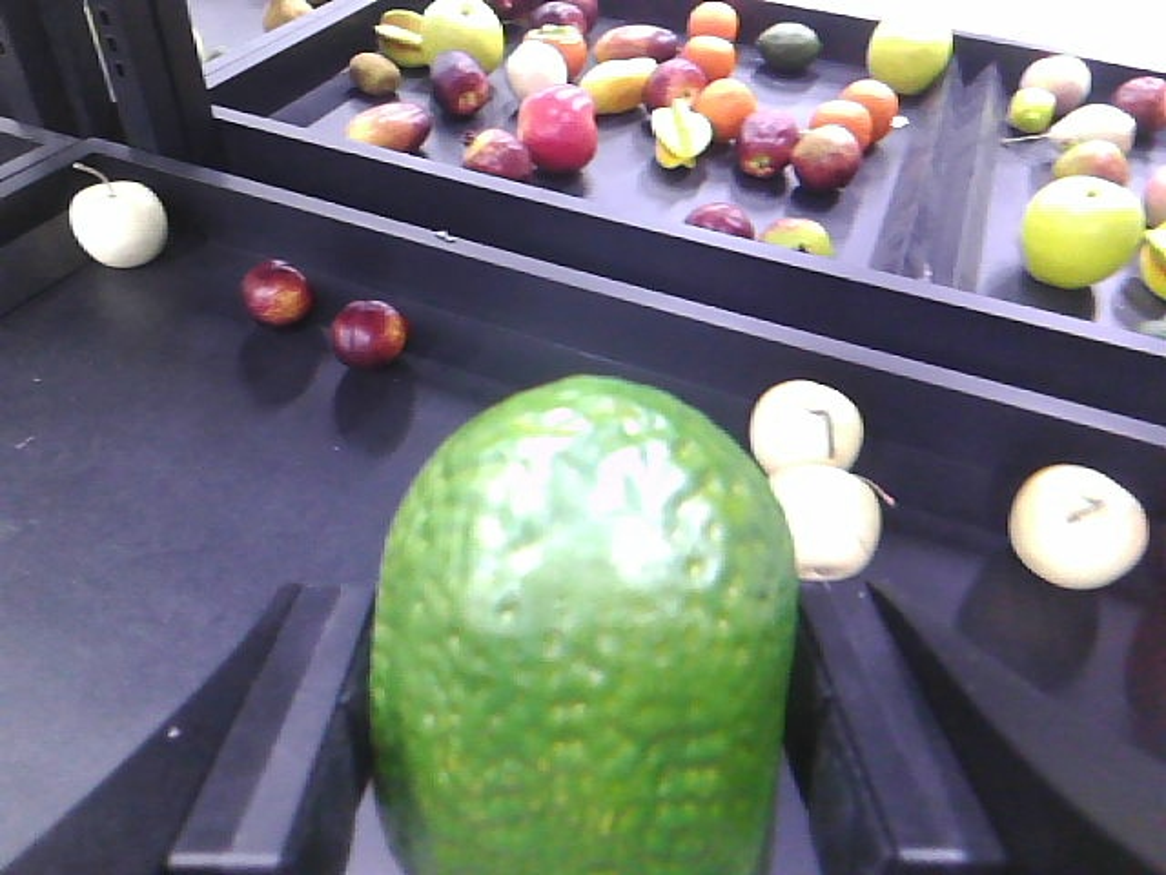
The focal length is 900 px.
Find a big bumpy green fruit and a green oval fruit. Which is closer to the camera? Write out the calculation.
Big bumpy green fruit: at (589, 597), depth ≈ 10.5 cm
Green oval fruit: at (787, 44), depth ≈ 130.7 cm
Compare the depths: 10.5 < 130.7
Closer: big bumpy green fruit
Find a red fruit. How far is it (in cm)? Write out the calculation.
Location: (556, 117)
Edges: (557, 86), (557, 172)
Span in pixels = 172 - 86 = 86 px
Physical span ≈ 9.5 cm
Depth = focal length · physical span / span in pixels = 900 · 9.5 / 86 = 99.4 cm
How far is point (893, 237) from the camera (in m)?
0.940
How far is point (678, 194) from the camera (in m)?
1.055
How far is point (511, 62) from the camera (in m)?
1.168
